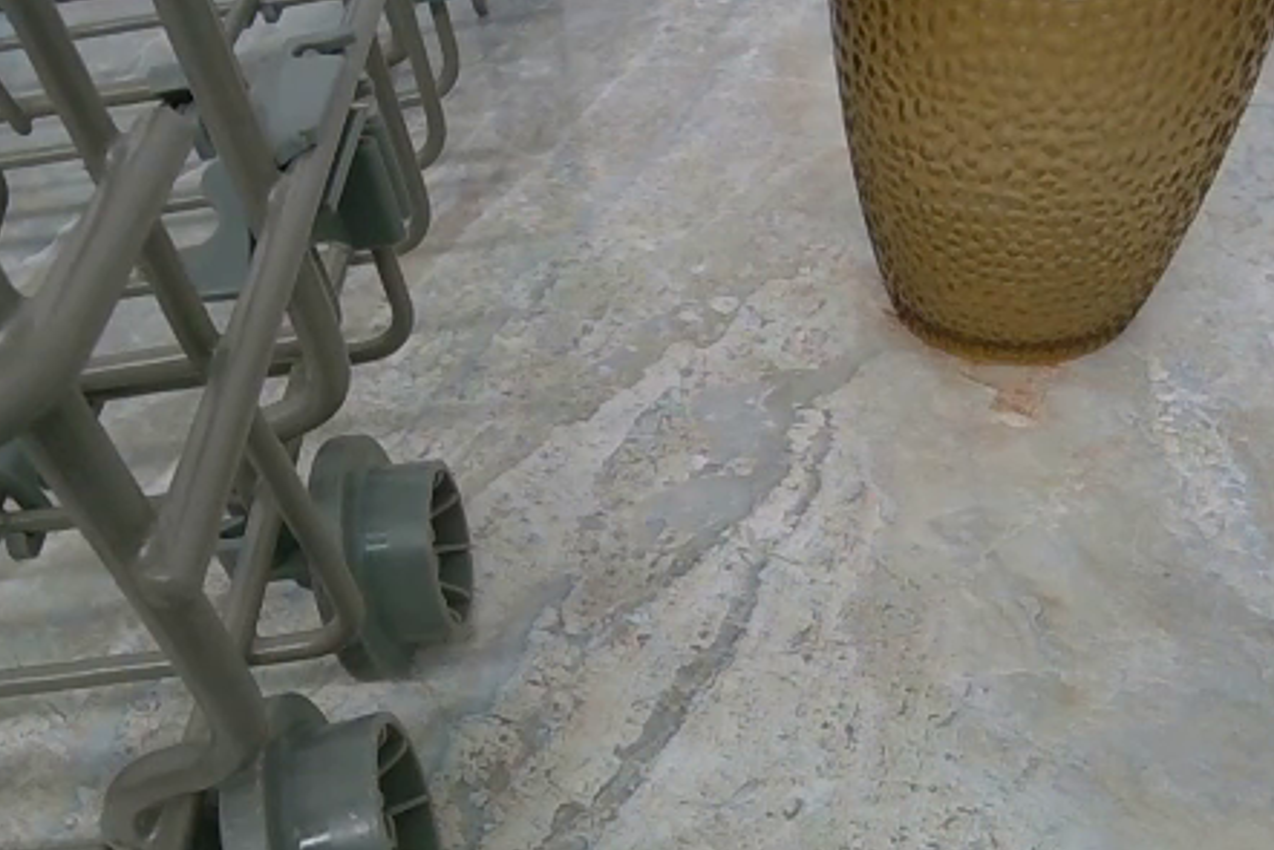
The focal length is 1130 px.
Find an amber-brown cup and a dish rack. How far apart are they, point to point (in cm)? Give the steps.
Amber-brown cup: pixel (1056, 12), depth ~ 15.3 cm
Dish rack: pixel (338, 113), depth ~ 13.7 cm
Difference in the image plane ~ 9.5 cm
Depth difference = 15.3 - 13.7 = 1.6 cm
Total distance = sqrt(difference in the image plane**2 + depth difference**2) = sqrt(9.5**2 + 1.6**2) = 9.6 cm
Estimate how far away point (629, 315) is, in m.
0.234
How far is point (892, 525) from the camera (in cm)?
18.6
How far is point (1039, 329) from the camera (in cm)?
20.2
